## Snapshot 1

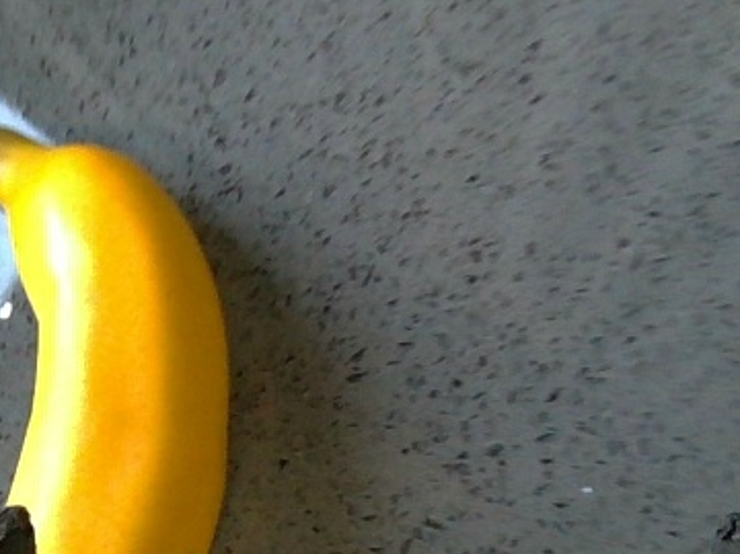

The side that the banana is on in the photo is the left.
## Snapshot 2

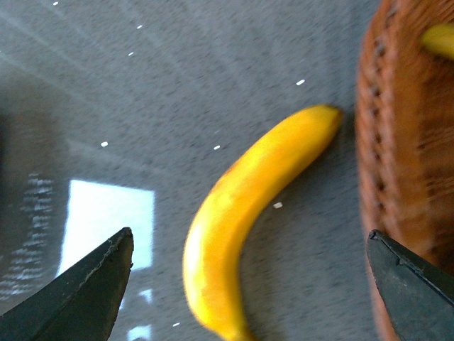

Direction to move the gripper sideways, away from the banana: left.
